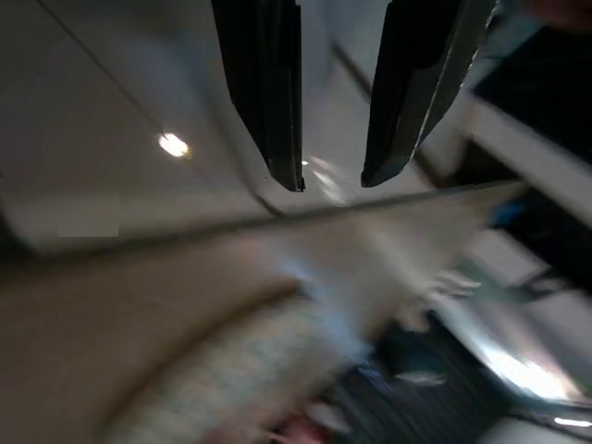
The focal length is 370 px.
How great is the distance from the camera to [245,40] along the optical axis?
0.066 metres

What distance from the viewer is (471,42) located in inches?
2.43

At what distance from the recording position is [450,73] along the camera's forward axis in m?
0.067

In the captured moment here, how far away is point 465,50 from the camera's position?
0.063 metres

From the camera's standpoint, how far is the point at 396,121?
2.99 inches

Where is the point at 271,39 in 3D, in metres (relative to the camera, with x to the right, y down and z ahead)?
(-0.005, -0.034, 0.065)

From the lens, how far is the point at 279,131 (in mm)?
80

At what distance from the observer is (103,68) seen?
819 mm

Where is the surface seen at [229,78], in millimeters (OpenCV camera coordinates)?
(-13, -30, 73)

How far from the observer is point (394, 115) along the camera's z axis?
7.5cm

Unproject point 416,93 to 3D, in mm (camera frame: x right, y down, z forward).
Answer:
(23, -26, 70)

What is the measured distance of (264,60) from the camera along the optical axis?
0.221 feet
